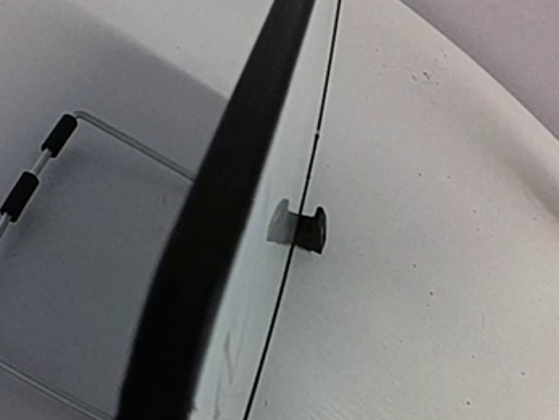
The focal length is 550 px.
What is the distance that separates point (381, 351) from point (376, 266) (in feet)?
0.202

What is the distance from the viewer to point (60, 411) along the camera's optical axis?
221 millimetres

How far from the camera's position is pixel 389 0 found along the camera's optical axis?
0.638 metres

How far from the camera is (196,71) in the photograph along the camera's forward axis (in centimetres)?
39.6

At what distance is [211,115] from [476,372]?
0.256m

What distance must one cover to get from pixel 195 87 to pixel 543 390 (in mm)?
348

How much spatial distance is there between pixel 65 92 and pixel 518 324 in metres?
0.376

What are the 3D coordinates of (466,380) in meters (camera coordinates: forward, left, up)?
(0.347, -0.131, -0.111)

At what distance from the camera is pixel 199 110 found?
373 millimetres

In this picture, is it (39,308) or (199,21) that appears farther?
(199,21)

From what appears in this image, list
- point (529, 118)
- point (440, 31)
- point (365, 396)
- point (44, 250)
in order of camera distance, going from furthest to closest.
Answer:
1. point (440, 31)
2. point (529, 118)
3. point (365, 396)
4. point (44, 250)

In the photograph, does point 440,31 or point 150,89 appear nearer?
point 150,89

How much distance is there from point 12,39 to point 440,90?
0.415 m

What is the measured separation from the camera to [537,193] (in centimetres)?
53.7

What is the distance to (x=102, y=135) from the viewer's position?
0.323 m

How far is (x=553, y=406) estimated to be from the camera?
377 millimetres

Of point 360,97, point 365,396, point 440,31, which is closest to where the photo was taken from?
point 365,396

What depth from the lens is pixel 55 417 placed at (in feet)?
0.717

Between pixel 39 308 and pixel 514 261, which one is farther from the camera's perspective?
pixel 514 261

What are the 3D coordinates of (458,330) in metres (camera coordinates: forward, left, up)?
(0.368, -0.128, -0.081)

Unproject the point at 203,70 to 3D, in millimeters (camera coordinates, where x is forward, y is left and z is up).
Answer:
(401, 55, 106)

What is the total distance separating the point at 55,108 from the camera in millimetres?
319

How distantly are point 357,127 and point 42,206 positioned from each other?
10.34 inches
